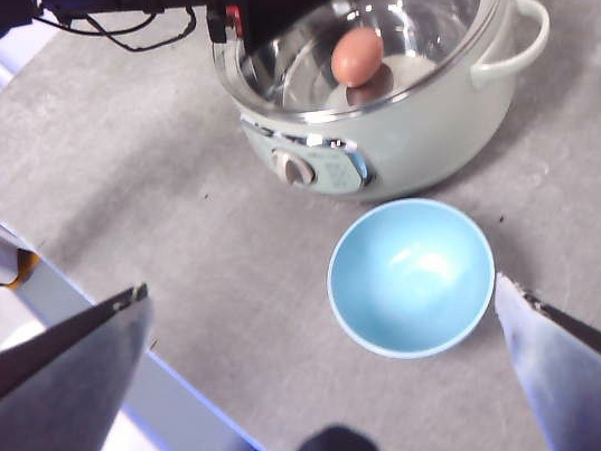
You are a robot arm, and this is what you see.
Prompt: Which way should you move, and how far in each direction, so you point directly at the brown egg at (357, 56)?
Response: 2.5 cm right / 2.9 cm up

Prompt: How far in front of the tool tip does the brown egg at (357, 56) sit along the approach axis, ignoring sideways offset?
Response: About 34.4 cm

